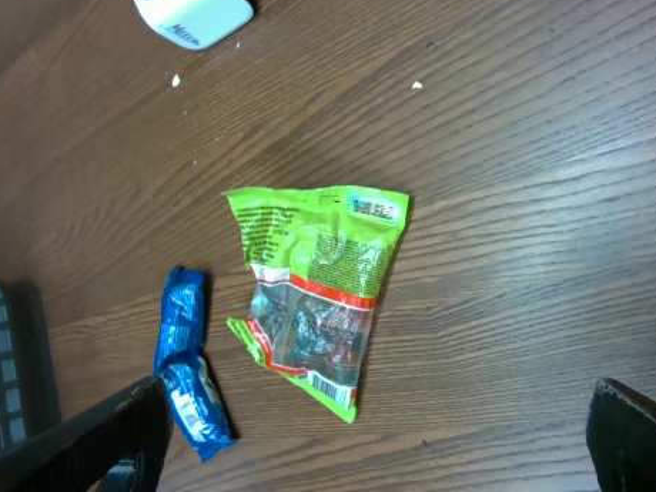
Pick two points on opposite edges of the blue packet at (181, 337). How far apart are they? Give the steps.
Actual size ≈ 18.9 cm
Edge pixels: (170, 272), (202, 459)
Size in the image = √((202 − 170)² + (459 − 272)²) = 190 px
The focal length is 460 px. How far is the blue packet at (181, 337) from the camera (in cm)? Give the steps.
Distance from the camera = focal length × actual size / size in the image = 460 × 18.9 / 190 = 45.8 cm
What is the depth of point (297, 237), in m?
0.365
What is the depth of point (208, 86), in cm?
45.4
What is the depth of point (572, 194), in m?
0.295
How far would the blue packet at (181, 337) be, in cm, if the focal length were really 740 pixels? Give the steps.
Distance from the camera = focal length × actual size / size in the image = 740 × 18.9 / 190 = 73.6 cm
